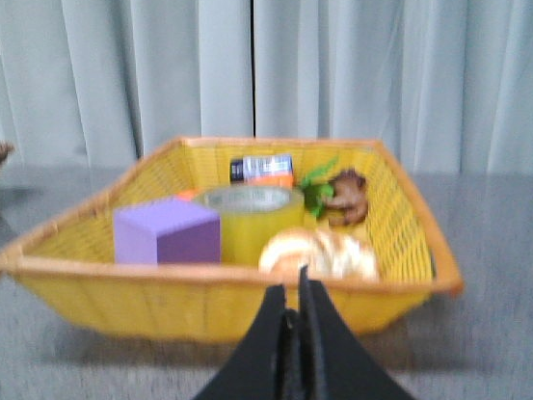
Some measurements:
What's the distance from my viewpoint to the yellow basket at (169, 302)? Roughly is fine. -> approximately 29 cm
how far the purple block from gripper fingers
Roughly is fine. -> approximately 24 cm
How far apart are the fingertips and the brown toy animal? Roughly is fine. -> approximately 45 cm
Estimate the left/right move needed to align the gripper with the yellow basket. Roughly is fine. -> 8 cm to the left
